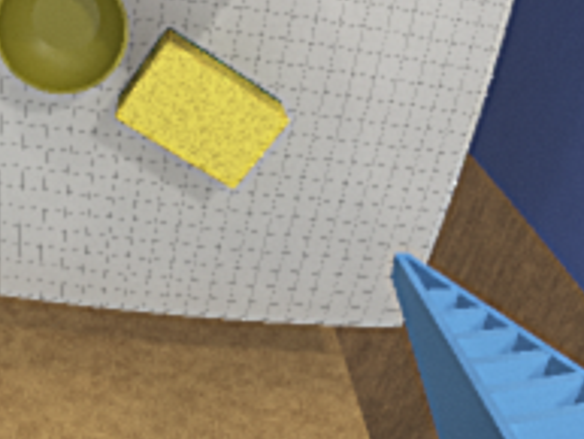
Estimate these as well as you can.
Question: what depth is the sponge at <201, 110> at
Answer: That's 453 millimeters.

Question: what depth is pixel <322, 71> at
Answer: That's 491 millimeters.

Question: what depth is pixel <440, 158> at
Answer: That's 552 millimeters.

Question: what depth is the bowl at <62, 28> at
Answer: That's 434 millimeters.

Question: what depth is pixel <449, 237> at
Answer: That's 1629 millimeters.

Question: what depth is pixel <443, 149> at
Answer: That's 548 millimeters.

